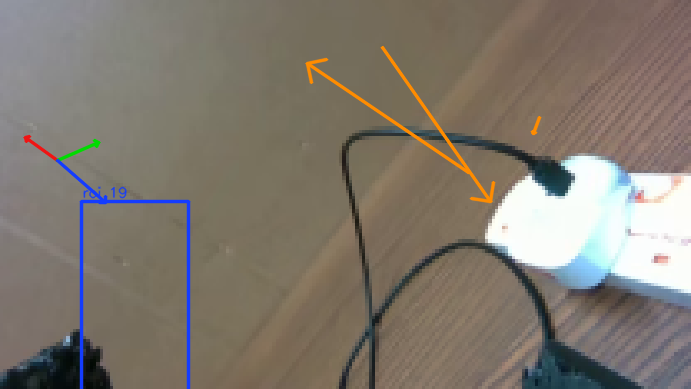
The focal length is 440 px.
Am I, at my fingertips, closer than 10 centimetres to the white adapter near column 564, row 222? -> no
